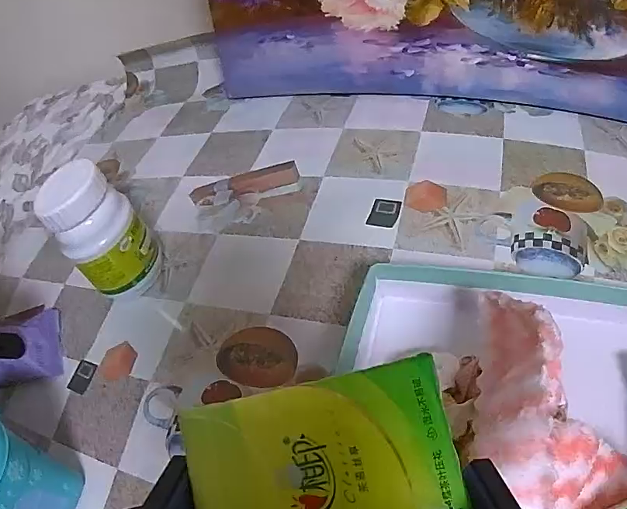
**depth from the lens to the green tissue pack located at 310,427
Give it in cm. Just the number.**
10.1

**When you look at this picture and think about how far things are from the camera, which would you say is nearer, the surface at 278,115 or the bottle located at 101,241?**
bottle located at 101,241

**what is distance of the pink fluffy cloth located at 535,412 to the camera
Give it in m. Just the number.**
0.153

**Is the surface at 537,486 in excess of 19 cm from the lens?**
nope

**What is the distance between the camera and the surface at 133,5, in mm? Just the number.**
546

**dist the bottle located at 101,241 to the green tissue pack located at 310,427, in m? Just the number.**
0.242

